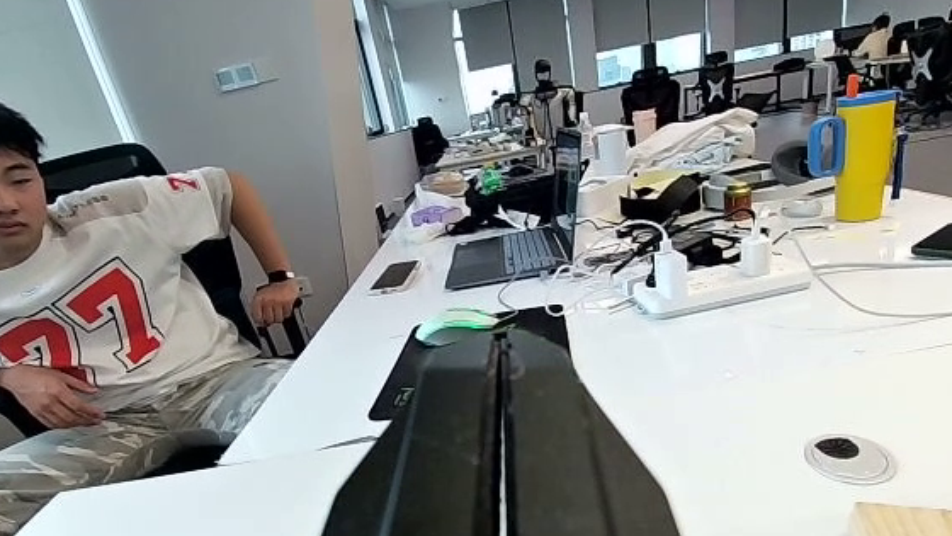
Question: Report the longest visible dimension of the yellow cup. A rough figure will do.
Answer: 202 millimeters

